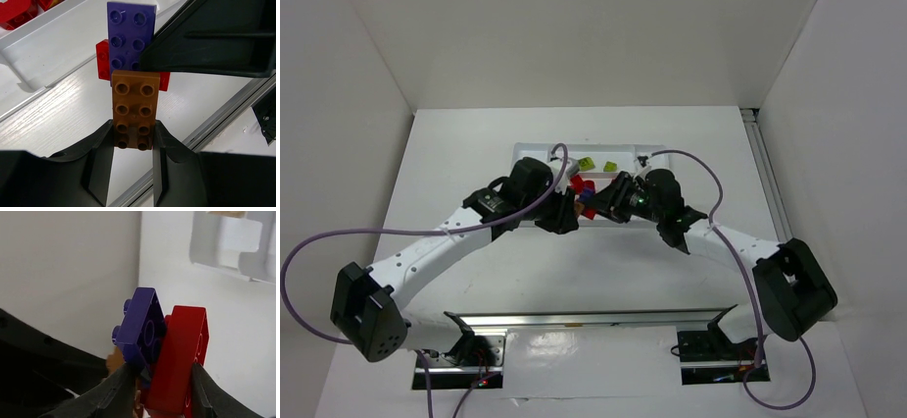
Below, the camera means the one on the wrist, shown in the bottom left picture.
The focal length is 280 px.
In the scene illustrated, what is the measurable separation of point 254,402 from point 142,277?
1.499 ft

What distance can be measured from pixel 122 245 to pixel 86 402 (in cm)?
65.7

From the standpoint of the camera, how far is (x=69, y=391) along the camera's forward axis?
0.759 ft

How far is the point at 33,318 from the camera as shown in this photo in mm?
698

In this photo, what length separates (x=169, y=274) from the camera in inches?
21.38

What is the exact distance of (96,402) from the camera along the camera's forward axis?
89 mm

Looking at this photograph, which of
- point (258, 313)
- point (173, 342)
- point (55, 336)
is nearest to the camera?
point (173, 342)

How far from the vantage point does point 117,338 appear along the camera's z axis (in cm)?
11.7

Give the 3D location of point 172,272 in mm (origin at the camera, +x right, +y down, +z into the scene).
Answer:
(67, -80, 532)

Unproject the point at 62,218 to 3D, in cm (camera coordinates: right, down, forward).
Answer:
(-16.8, -21.7, 66.4)

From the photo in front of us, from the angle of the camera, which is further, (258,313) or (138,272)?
(138,272)

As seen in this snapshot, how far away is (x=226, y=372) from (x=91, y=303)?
0.447 m

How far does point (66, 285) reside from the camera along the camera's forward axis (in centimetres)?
70.2

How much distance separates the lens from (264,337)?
29.6cm

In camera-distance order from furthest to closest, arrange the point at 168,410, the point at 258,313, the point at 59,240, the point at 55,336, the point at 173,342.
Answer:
the point at 55,336 > the point at 59,240 > the point at 258,313 > the point at 173,342 > the point at 168,410

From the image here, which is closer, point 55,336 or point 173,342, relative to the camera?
point 173,342

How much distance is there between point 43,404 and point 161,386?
117 mm

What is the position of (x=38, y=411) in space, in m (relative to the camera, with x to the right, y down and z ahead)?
(-0.060, 0.058, 0.170)

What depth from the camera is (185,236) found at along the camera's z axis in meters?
0.476

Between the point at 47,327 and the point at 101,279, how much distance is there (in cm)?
17.9

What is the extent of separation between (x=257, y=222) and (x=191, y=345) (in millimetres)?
228

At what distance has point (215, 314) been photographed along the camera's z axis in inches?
15.39

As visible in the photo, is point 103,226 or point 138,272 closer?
point 103,226
